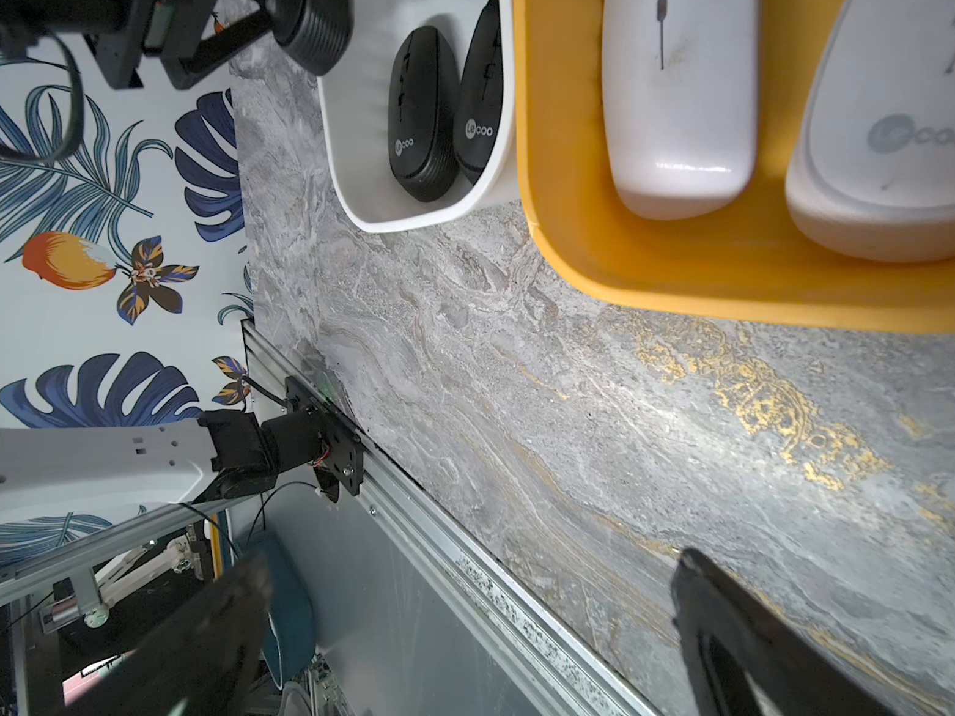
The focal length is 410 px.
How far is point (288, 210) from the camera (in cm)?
48.3
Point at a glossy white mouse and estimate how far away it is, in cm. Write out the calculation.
Position in the image: (679, 47)
Edges: (603, 100), (756, 100)
Span in the image = 756 - 603 = 153 px
True span ~ 5.4 cm
Depth = focal length * true span / span in the image = 410 * 5.4 / 153 = 14.5 cm
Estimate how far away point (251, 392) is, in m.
0.743
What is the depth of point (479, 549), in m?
0.340
